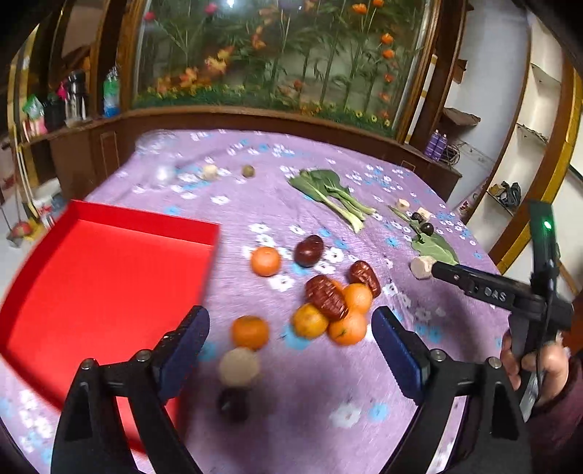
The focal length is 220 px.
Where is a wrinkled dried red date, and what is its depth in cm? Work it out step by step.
Location: (323, 293)
Endpoints: (317, 308), (336, 288)
Size in the image = √((336 − 317)² + (308 − 288)²) = 28 px
Physical size ≈ 2.3 cm
Depth = focal length × physical size / size in the image = 220 × 2.3 / 28 = 18.1 cm
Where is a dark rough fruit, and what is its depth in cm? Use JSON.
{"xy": [233, 400], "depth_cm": 12.5}
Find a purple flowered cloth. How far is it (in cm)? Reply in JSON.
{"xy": [328, 407], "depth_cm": 14.8}
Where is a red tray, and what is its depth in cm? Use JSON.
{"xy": [112, 279], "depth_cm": 18.0}
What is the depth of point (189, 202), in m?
0.314
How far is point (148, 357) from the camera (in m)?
0.065
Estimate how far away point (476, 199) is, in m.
1.043
